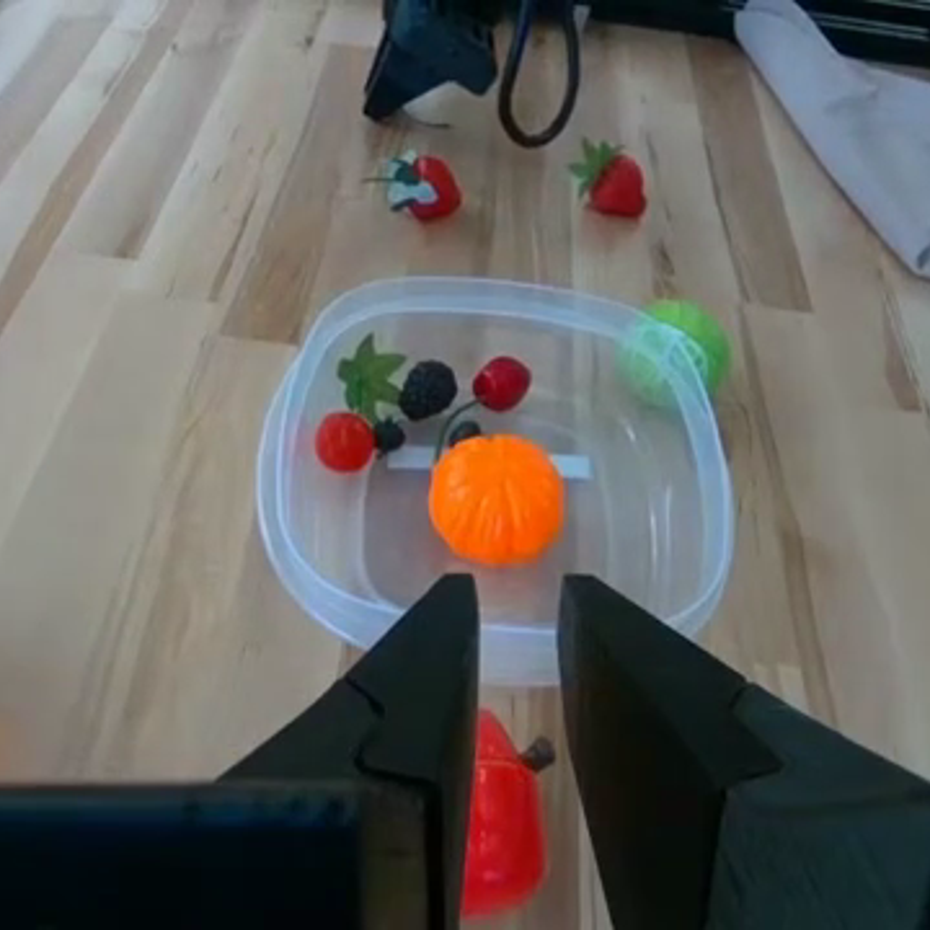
[request] In gripper-forward terms, how far away is the strawberry seen at (427, 189) from the tips in meters?
[reply] 0.368 m
[request] Hey, is the hand aimed at the strawberry seen at (427, 189) to within about 0.03 m?
[reply] No
